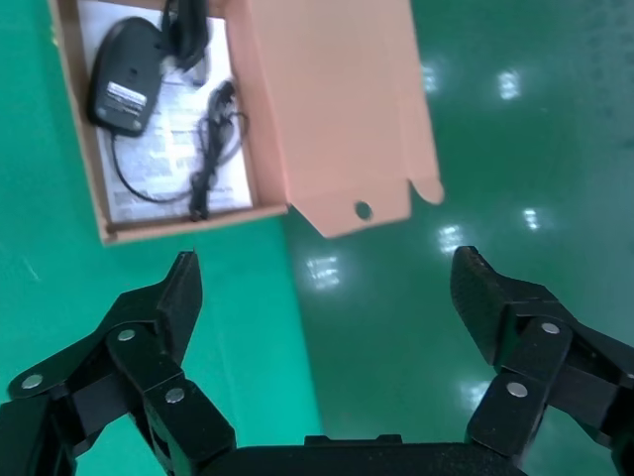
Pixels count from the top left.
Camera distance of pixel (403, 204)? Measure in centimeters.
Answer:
54.5 centimeters.
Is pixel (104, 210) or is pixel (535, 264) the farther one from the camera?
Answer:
Pixel (535, 264).
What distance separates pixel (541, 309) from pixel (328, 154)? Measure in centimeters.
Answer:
37.9 centimeters.
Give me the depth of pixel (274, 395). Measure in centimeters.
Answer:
48.8 centimeters.
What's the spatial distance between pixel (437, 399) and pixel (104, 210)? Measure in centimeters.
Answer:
51.9 centimeters.
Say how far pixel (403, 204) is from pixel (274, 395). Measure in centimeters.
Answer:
27.6 centimeters.
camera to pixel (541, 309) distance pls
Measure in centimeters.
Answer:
11.5 centimeters.
